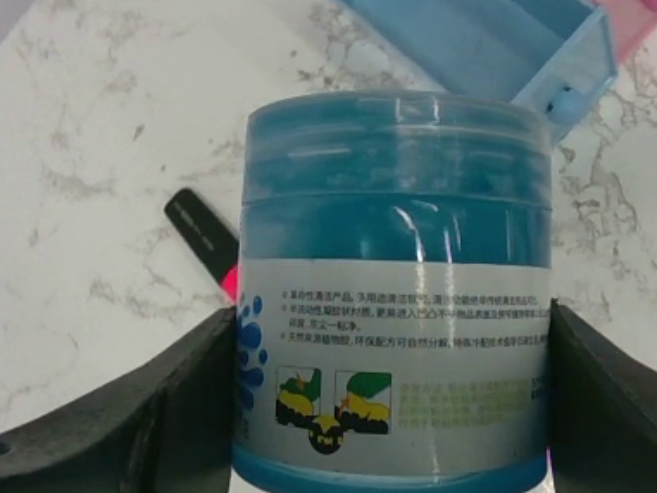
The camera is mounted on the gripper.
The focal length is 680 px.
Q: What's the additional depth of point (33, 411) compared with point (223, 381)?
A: 35.6 centimetres
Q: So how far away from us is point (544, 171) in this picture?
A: 12.5 centimetres
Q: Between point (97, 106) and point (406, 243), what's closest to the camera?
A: point (406, 243)
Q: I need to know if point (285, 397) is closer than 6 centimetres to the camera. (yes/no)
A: no
